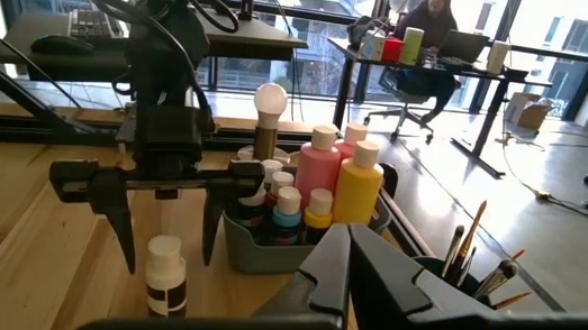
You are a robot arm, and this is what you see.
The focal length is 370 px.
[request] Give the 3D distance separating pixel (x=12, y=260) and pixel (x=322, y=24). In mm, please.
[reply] 3420 millimeters
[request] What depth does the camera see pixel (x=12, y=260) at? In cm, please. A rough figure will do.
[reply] 41 centimeters
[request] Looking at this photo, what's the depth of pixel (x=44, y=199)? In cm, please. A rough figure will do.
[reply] 52 centimeters
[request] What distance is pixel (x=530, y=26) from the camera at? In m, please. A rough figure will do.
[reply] 3.93 meters
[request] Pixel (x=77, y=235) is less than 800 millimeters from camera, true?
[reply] Yes
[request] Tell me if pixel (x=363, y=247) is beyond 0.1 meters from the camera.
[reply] No
